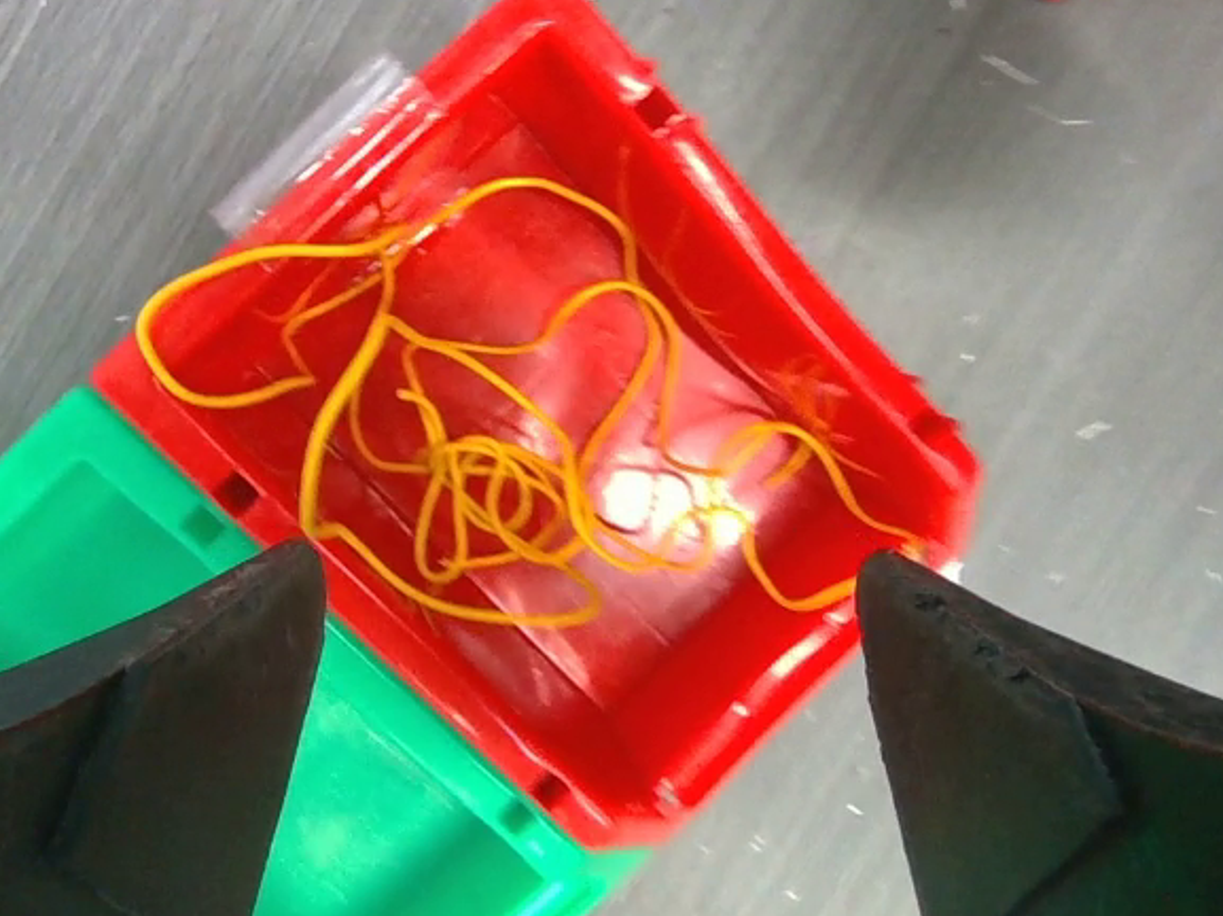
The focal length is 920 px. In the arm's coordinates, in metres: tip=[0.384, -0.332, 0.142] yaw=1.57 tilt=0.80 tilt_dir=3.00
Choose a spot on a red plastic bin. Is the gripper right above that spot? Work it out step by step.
Red plastic bin: pixel (617, 709)
Where the gripper would land: (536, 482)
Gap right in the image ≈ 0.024 m
Gap up in the image ≈ -0.069 m
Image right, in the arm's axes = (cos(yaw), sin(yaw)) = (cos(1.57), sin(1.57)) = (0.001, 1.000)
Image up, in the arm's axes = (-sin(yaw), cos(yaw)) = (-1.000, 0.001)
Move = gap right × image right + gap up × image up = 0.024 × (0.001, 1.000) + (-0.069) × (-1.000, 0.001) = (0.069, 0.024) m
Goal = tip + move = (0.384, -0.332) + (0.069, 0.024) = (0.453, -0.308) m
Length of the move = √(0.069² + 0.024²) = 0.073 m
Lined up (within 0.02 m)? 0.073 ≥ 0.02, so no
